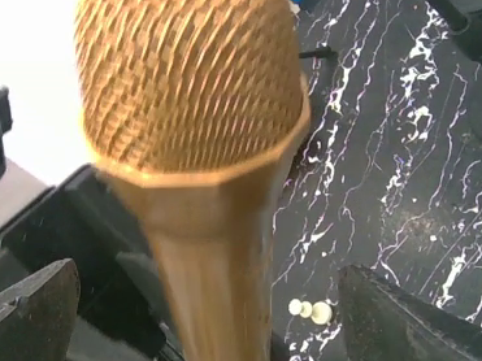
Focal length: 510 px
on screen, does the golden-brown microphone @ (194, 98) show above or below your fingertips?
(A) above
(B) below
A
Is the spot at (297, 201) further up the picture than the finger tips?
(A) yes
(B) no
A
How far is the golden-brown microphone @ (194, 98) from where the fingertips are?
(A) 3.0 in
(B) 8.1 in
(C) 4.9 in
A
